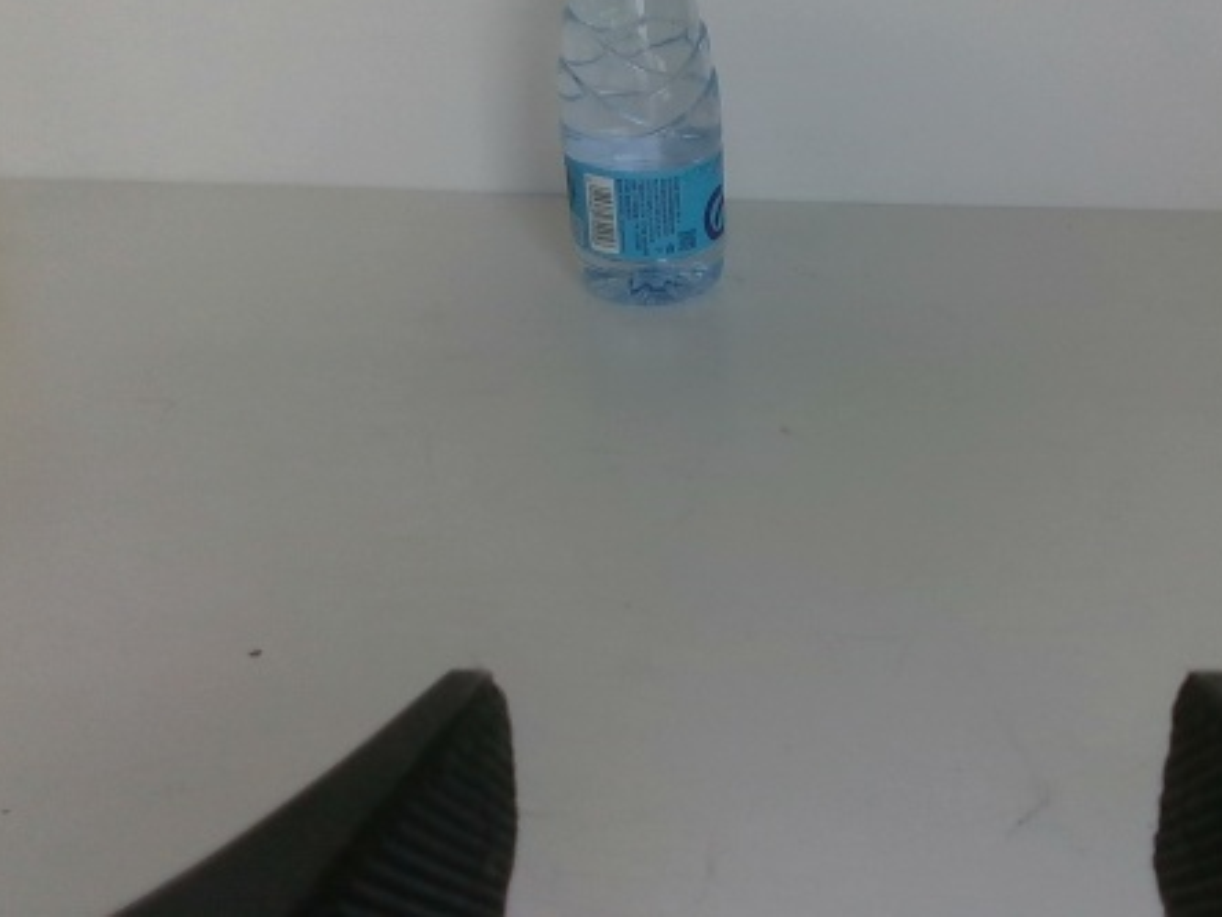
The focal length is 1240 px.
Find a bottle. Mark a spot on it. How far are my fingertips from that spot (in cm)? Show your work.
Where the fingertips would meet: pixel (834, 763), depth ≈ 11.9 cm
Bottle: pixel (639, 89), depth ≈ 48.9 cm
Ahead = object depth - fingertip depth = 48.9 - 11.9 = 37.0 cm
Right of the fingertips ≈ -5.4 cm
Down from the fingertips ≈ -16.5 cm
Total distance = √(ahead² + right² + down²) = √(37.0² + (-5.4)² + (-16.5)²) = 40.9 cm
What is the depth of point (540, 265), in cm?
58.6
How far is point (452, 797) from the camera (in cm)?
10.1
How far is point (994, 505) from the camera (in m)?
0.412
